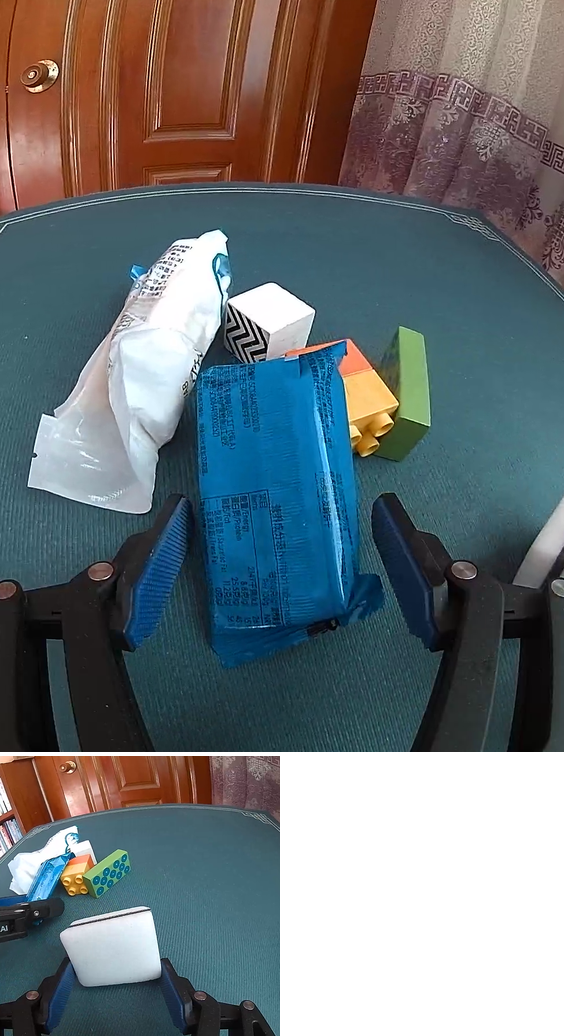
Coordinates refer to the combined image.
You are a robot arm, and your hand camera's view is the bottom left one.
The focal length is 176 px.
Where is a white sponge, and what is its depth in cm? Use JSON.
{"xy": [112, 947], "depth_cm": 10.5}
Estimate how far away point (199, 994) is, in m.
0.074
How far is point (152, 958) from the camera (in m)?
0.104
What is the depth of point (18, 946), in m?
0.177
